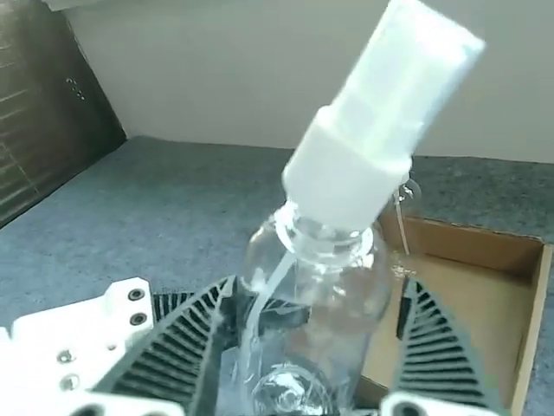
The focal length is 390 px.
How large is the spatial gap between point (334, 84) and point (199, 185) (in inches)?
9.33

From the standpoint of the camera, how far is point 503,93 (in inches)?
15.83

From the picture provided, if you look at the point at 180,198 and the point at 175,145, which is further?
the point at 175,145

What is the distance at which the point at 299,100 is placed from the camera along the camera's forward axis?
517mm

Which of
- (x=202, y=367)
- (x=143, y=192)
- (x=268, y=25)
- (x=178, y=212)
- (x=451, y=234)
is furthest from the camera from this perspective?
(x=143, y=192)

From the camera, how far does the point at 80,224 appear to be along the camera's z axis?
0.563 m

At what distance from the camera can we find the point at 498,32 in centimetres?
37.0

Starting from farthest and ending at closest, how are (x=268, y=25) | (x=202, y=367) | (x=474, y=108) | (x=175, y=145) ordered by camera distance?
1. (x=175, y=145)
2. (x=268, y=25)
3. (x=474, y=108)
4. (x=202, y=367)

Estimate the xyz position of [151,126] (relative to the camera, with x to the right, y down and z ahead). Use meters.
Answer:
(-0.238, -0.143, 0.683)

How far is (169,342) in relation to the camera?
92 mm

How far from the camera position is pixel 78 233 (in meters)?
0.547

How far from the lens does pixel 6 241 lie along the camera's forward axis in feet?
1.903

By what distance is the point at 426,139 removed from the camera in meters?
0.472

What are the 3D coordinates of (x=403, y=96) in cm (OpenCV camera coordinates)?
(2.2, -2.1, 7.3)

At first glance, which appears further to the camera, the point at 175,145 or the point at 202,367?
the point at 175,145

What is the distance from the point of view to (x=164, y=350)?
0.090 m

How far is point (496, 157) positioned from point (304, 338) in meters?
0.422

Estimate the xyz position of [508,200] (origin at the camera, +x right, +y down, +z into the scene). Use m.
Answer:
(0.222, -0.008, 0.393)

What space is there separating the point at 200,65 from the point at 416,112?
530 millimetres

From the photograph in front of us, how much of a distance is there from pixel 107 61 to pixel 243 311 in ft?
2.100

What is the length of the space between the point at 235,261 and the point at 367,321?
0.326 metres

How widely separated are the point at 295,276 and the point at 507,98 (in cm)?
39.9

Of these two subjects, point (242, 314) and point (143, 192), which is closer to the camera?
point (242, 314)
